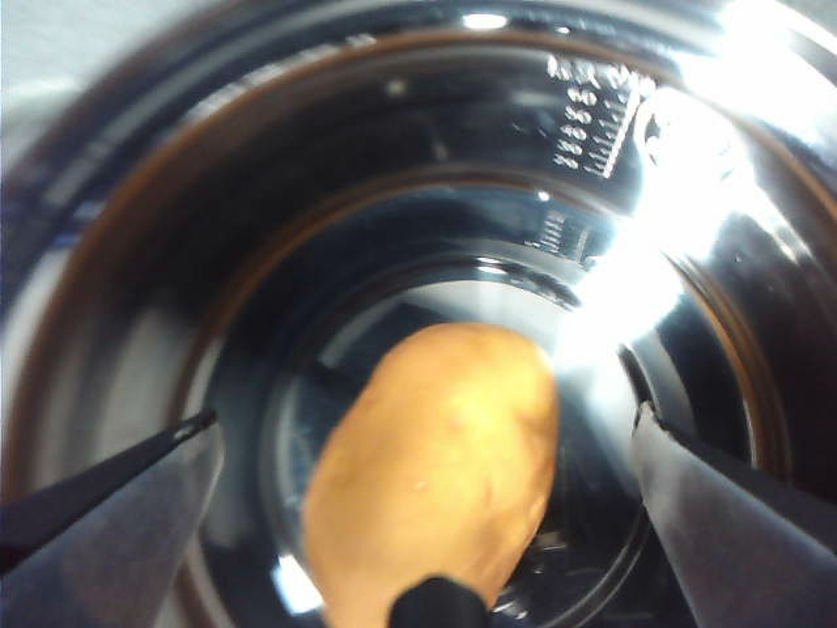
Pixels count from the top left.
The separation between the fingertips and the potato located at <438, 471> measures 1.2 centimeters.
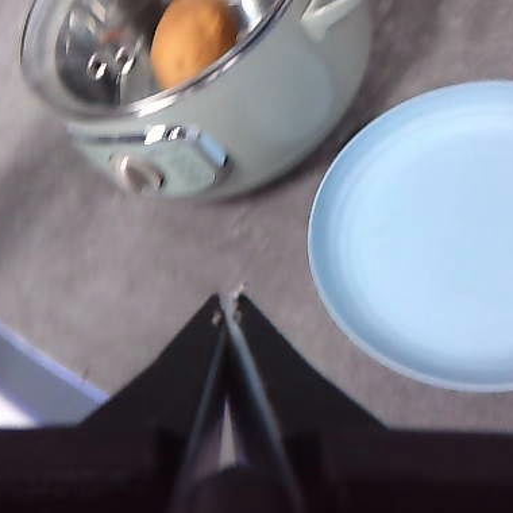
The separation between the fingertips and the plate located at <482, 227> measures 29.0 centimeters.
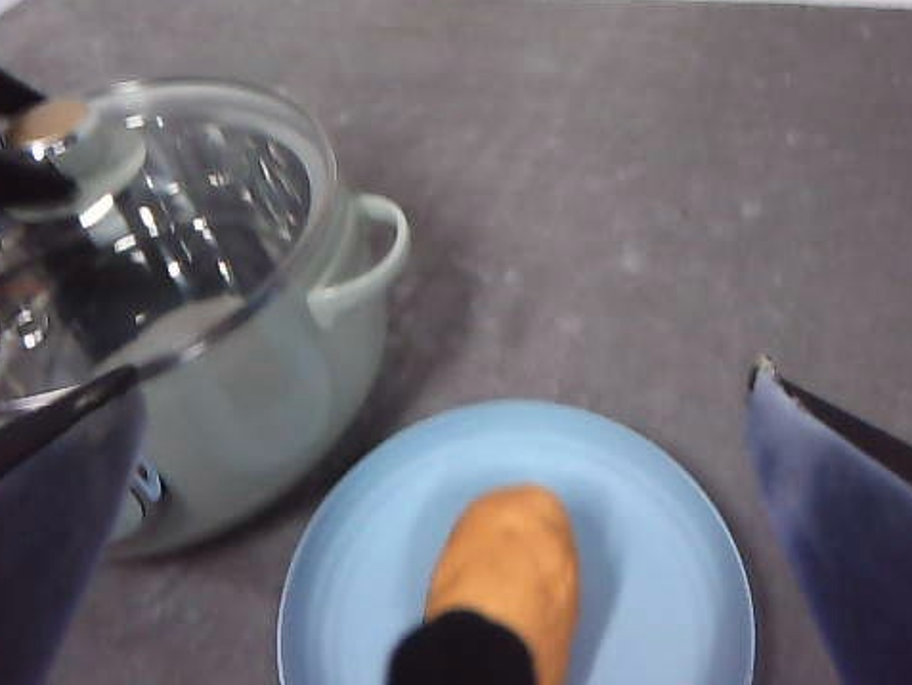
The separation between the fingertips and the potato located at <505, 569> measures 23.7 centimeters.
